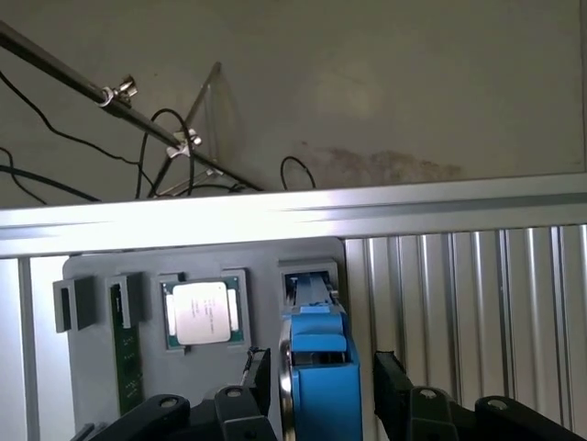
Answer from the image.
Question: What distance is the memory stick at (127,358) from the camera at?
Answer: 246 mm

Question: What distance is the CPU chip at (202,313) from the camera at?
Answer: 248 mm

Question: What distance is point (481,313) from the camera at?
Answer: 267 mm

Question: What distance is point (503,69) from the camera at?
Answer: 1121 mm

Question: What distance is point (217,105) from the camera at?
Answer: 1116 mm

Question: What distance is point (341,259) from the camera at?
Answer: 263 mm

